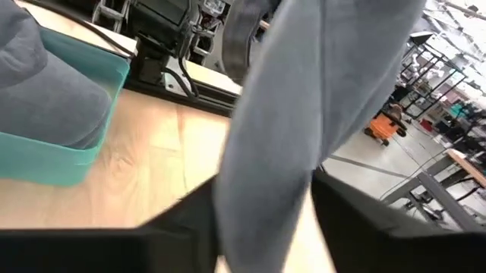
Should someone behind the camera, looking the same way, grab the fabric @ (317, 88) with their left or right hand to avoid reaching across their body? right
If the goal is to get the hat nearer the photo's vertical midline, should I tap its right or left side? left
A person stands in front of the camera, facing it. Which of their hands, right or left, is nearer to the hat? right
